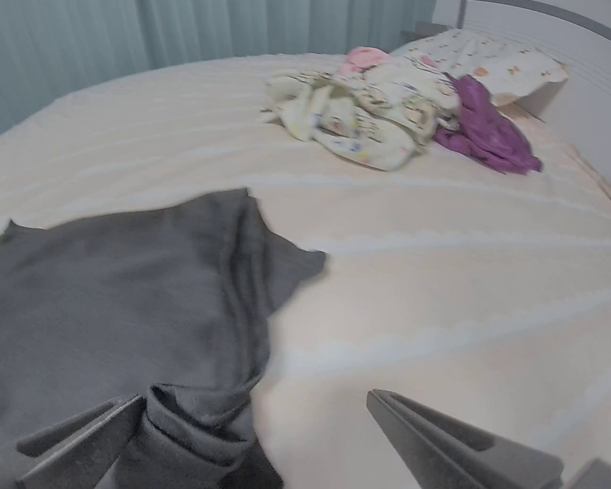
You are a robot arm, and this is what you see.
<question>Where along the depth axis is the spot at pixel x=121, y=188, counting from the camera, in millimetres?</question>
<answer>It's roughly 203 millimetres from the lens.</answer>
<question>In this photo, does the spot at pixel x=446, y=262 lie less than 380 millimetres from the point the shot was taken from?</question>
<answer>Yep</answer>
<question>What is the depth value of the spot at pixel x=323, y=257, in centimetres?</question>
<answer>The depth is 16.3 centimetres.</answer>
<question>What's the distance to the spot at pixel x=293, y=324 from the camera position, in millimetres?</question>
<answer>Depth: 131 millimetres.</answer>
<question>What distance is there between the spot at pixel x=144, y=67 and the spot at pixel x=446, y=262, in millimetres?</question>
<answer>About 1722 millimetres.</answer>
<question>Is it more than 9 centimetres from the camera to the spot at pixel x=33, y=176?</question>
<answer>Yep</answer>
